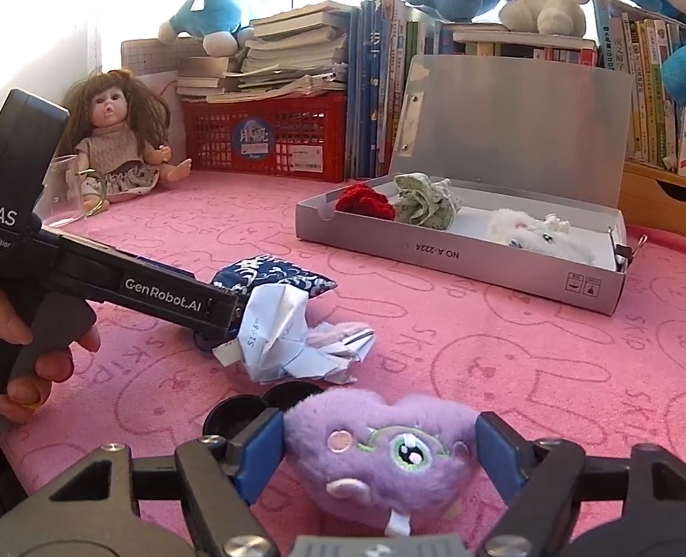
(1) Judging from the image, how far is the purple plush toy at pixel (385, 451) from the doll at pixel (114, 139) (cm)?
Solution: about 70.0 centimeters
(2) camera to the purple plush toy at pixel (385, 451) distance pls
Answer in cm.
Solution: about 11.3 centimeters
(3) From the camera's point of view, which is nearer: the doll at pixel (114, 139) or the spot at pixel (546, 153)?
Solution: the spot at pixel (546, 153)
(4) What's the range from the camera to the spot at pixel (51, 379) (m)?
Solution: about 0.201 meters
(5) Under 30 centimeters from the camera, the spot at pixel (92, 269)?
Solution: yes
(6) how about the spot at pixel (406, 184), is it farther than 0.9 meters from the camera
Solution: no
